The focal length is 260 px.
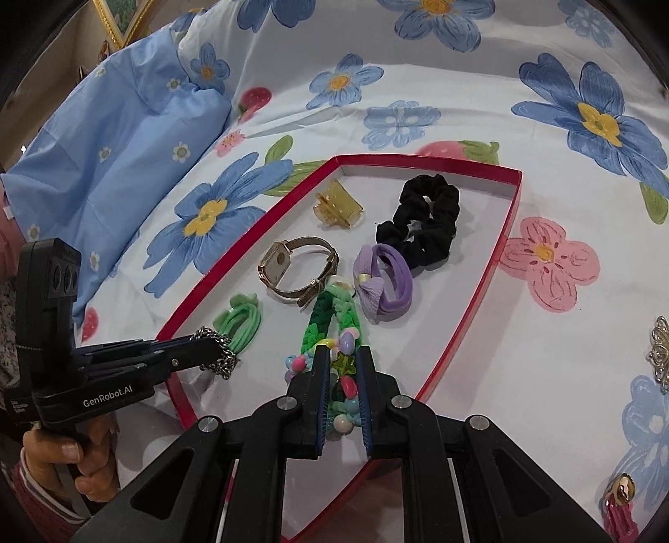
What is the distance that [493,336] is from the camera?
0.123 m

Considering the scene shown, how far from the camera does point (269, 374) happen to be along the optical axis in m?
0.162

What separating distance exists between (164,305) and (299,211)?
191 mm

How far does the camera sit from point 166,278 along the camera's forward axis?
28.4 cm

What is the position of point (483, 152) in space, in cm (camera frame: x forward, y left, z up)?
(19.9, -14.1, 13.1)

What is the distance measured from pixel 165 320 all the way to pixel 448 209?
0.290m

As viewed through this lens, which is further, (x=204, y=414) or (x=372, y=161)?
(x=372, y=161)

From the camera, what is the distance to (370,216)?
8.86 inches

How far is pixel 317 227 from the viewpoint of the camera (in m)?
0.241

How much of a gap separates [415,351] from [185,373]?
188mm

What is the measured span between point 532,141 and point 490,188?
0.107m

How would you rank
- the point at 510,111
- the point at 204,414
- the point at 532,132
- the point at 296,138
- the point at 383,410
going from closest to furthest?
1. the point at 383,410
2. the point at 204,414
3. the point at 532,132
4. the point at 510,111
5. the point at 296,138

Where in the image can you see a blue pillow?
(104, 145)

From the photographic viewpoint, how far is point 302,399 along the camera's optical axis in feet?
0.277

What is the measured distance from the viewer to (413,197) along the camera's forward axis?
18.6 cm

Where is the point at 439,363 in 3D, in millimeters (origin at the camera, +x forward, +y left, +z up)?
(100, -42, -33)

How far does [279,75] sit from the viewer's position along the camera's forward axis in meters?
0.391

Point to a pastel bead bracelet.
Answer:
(346, 386)

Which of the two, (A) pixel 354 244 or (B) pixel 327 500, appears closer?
(B) pixel 327 500
